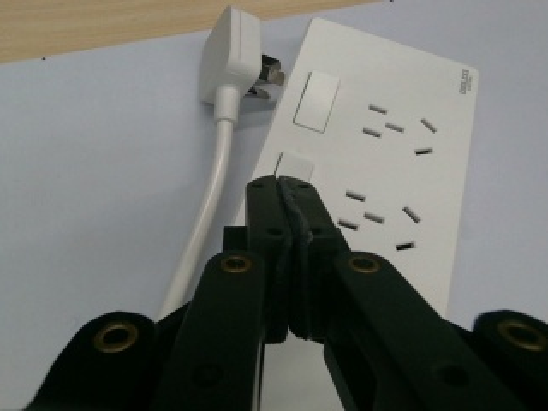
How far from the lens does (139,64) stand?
18.8 centimetres

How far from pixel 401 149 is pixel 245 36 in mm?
83

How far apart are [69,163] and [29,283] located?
0.055 metres

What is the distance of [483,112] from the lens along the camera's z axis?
7.97 inches

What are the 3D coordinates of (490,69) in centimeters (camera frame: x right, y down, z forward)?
(12.0, -7.6, 21.3)

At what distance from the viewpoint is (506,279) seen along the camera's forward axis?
0.561 feet

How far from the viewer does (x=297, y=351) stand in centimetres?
12.2

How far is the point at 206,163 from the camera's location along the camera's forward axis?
0.569 ft

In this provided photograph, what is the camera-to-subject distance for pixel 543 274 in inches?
6.87

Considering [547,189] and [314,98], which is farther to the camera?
[547,189]

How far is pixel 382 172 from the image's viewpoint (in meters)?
0.155

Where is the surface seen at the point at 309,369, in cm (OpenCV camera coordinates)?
(1.1, 5.3, 12.2)

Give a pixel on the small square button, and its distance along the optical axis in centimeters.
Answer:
(295,163), 15.0 centimeters

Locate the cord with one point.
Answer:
[209,213]

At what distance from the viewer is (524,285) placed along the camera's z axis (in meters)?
0.171

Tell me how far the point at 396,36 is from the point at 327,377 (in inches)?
7.22

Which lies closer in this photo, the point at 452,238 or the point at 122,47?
the point at 452,238

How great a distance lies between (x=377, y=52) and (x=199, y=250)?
0.123 metres
